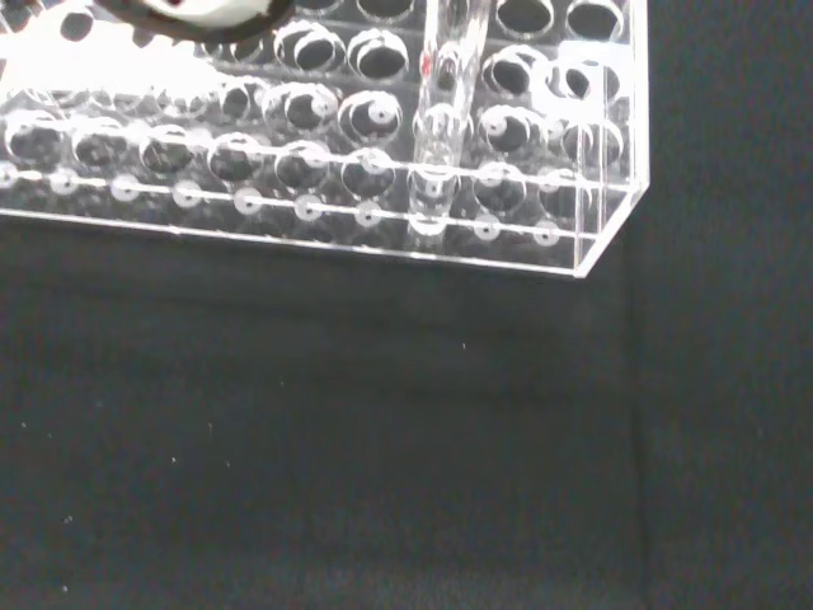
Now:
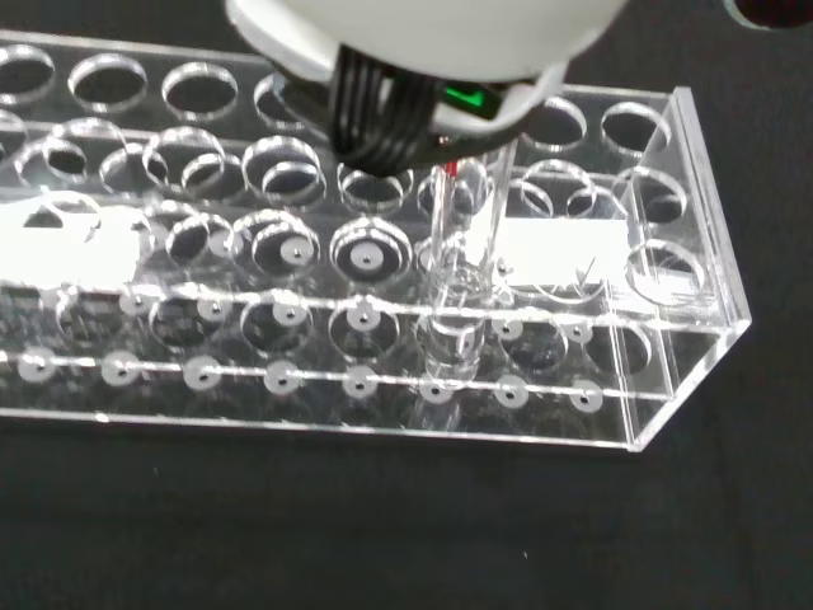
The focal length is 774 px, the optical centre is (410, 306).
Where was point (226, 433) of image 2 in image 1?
[268, 247]
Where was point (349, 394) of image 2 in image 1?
[360, 223]
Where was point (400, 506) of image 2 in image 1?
[394, 308]
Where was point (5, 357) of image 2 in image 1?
[102, 183]
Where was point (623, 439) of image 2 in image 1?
[571, 267]
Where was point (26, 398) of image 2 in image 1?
[115, 212]
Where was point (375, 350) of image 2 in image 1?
[379, 191]
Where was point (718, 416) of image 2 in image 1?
[652, 254]
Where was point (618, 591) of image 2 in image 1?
[549, 376]
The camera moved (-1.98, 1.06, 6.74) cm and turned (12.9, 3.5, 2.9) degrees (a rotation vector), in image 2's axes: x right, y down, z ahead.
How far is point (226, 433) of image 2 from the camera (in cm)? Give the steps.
In image 1: (268, 247)
Lens distortion: small
Corrected for the turn = (268, 247) rotated by (-12.9, -3.5, -2.9) degrees = (218, 431)
Disparity in x = 218 - 226 = -8 px, too small to triangulate
Depth: about 23.1 cm
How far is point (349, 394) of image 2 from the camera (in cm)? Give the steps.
In image 1: (360, 223)
Lens distortion: small
Corrected for the turn = (360, 223) rotated by (-12.9, -3.5, -2.9) degrees = (312, 402)
Disparity in x = 312 - 349 = -37 px
Pixels from centre = 312 - 410 = -98 px
Depth = (focal length * move right - pixels from centre * move ahead) / disparity = (774 * (-1.98) - (-98) * 6.74) / (-37) = (-1532.52 - (-660.52)) / (-37) = -872 / (-37) = 23.6 cm
